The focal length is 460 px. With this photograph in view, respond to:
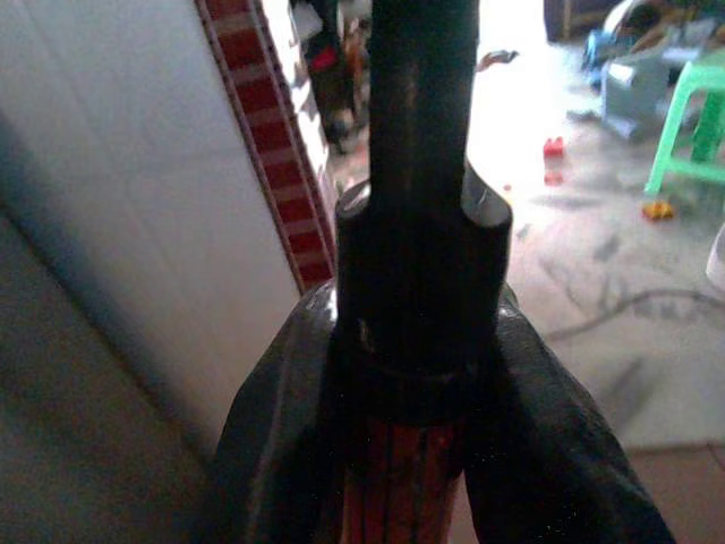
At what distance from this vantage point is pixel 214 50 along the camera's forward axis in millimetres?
495

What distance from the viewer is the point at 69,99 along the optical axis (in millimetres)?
535

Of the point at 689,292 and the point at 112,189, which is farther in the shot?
the point at 689,292

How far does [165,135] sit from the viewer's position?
55.6cm

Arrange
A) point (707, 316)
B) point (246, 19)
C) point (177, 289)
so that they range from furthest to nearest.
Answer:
point (707, 316), point (177, 289), point (246, 19)

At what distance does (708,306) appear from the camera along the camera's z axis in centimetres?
112.8

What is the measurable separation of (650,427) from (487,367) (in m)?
1.059

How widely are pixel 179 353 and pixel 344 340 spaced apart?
790 millimetres

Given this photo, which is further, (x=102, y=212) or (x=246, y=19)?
(x=102, y=212)

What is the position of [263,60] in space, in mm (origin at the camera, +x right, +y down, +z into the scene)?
(-111, -224, 500)

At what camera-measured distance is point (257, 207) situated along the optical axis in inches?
23.93

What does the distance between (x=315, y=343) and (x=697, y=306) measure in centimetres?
135.0

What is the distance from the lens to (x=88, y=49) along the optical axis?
0.503 m

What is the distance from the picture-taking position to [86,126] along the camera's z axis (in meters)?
0.554

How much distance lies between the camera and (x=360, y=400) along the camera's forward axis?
6.8 centimetres

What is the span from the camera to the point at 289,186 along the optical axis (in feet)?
1.915

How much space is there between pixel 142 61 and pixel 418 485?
0.566m

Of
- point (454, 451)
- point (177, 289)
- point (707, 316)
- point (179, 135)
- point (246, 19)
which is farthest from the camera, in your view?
point (707, 316)

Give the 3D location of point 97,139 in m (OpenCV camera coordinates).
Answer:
(-0.327, -0.156, 0.563)

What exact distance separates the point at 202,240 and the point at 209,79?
0.723 feet

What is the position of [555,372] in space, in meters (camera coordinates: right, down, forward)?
(0.026, 0.014, 0.063)

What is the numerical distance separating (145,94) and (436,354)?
575 millimetres
